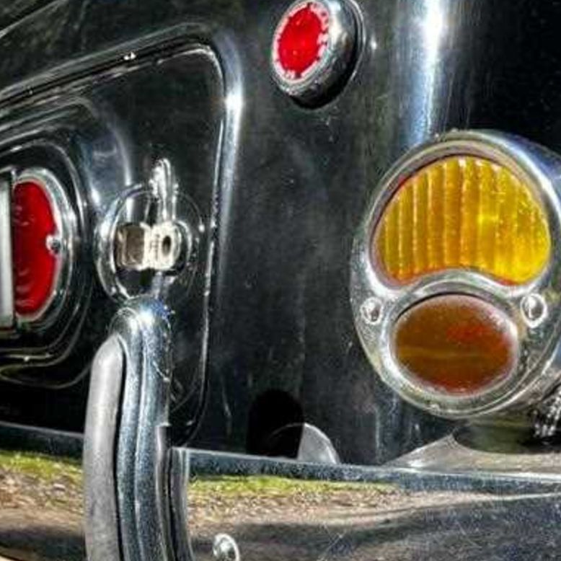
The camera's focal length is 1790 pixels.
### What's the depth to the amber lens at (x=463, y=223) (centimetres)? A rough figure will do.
78

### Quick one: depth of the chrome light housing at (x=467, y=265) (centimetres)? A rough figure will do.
78

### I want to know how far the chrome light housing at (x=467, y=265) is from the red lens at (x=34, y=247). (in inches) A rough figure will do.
16

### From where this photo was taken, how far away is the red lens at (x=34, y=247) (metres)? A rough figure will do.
1.10

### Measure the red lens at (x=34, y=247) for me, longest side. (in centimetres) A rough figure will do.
8

